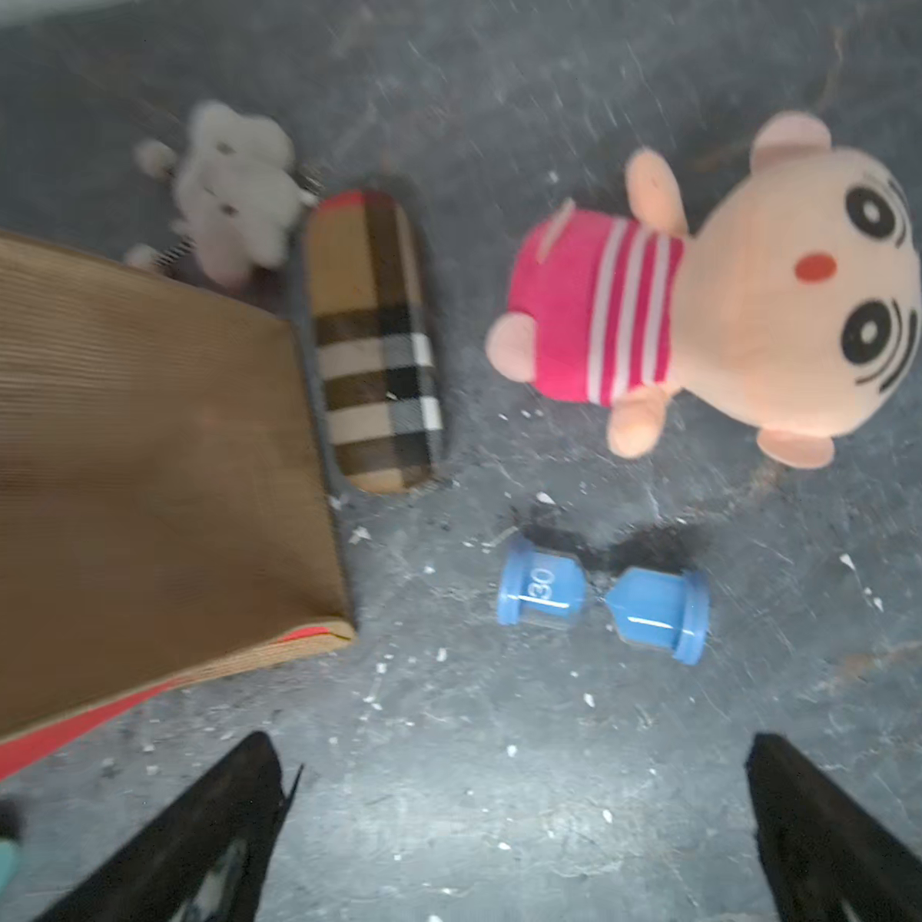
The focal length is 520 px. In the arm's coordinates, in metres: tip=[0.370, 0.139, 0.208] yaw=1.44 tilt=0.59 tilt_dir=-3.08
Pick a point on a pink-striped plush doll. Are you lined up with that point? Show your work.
Pink-striped plush doll: at (729, 295)
Spot straight below the gripper: (570, 611)
Offset right in the image ~ 0.067 m
Offset up in the image ~ 0.127 m
Image right, in the arm's axes = (cos(yaw), sin(yaw)) = (cos(1.44), sin(1.44)) = (0.130, 0.991)
Image up, in the arm's axes = (-sin(yaw), cos(yaw)) = (-0.991, 0.130)
Move = offset right * image right + offset up * image up = 0.067 * (0.130, 0.991) + 0.127 * (-0.991, 0.130) = (-0.117, 0.083) m
Target = tip + move = (0.370, 0.139) + (-0.117, 0.083) = (0.253, 0.222) m
Distance to move = sqrt((-0.117)**2 + 0.083**2) = 0.143 m
Lined up (within 0.02 m)? 0.143 >= 0.02, so no
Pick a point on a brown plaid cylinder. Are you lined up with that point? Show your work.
Brown plaid cylinder: at (376, 343)
Spot straight below the gripper: (570, 611)
Offset right in the image ~ -0.102 m
Offset up in the image ~ 0.130 m
Image right, in the arm's axes = (cos(yaw), sin(yaw)) = (cos(1.44), sin(1.44)) = (0.130, 0.991)
Image up, in the arm's axes = (-sin(yaw), cos(yaw)) = (-0.991, 0.130)
Move = offset right * image right + offset up * image up = -0.102 * (0.130, 0.991) + 0.130 * (-0.991, 0.130) = (-0.142, -0.084) m
Target = tip + move = (0.370, 0.139) + (-0.142, -0.084) = (0.228, 0.055) m
Distance to move = sqrt((-0.142)**2 + (-0.084)**2) = 0.165 m
Lined up (within 0.02 m)? 0.165 >= 0.02, so no
